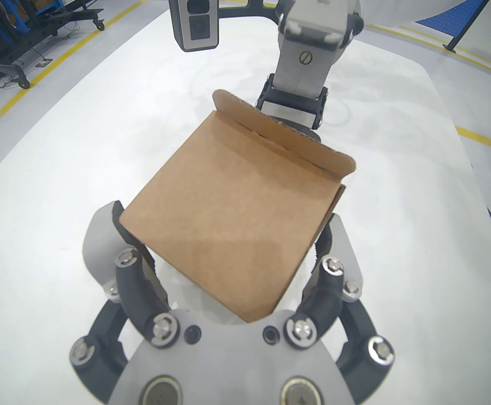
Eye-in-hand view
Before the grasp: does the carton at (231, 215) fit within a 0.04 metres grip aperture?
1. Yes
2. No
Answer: 2.
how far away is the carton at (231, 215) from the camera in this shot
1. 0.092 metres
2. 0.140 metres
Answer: 1.
